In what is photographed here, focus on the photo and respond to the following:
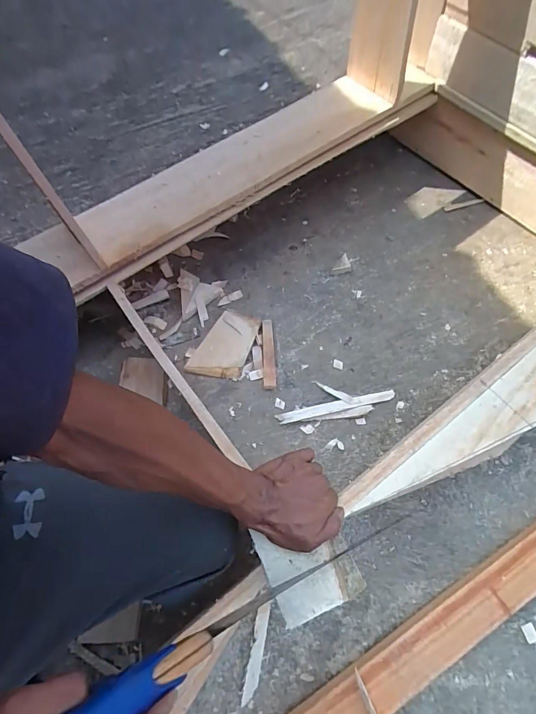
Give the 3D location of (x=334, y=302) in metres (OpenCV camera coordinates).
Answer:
(0.141, -0.115, 0.789)

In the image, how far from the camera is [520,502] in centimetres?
61.5

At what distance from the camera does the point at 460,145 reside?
853 mm

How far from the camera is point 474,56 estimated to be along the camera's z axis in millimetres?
742

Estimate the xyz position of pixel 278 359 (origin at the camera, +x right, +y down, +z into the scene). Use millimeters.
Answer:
(21, 5, 737)

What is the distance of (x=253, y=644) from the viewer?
1.800 ft

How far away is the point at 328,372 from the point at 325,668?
46.3 centimetres

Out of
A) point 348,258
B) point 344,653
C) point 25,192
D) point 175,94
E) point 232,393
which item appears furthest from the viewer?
point 175,94

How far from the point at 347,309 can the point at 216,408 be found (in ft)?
1.115

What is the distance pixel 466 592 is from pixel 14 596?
574 millimetres

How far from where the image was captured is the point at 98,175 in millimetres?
949

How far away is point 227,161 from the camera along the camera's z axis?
710 millimetres

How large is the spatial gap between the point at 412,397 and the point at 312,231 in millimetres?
440

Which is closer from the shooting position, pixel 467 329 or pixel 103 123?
pixel 467 329

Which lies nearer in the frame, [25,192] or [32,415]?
[32,415]

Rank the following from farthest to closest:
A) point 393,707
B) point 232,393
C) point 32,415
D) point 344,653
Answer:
point 232,393
point 344,653
point 393,707
point 32,415

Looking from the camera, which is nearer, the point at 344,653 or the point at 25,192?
the point at 344,653

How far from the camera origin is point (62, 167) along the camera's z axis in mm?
940

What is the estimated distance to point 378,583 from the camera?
576 mm

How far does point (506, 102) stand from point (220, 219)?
62.0 centimetres

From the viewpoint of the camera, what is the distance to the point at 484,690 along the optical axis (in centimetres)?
51.9

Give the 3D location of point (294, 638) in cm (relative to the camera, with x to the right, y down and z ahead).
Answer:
(3.9, 42.1, 55.4)

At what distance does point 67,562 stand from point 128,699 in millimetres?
183
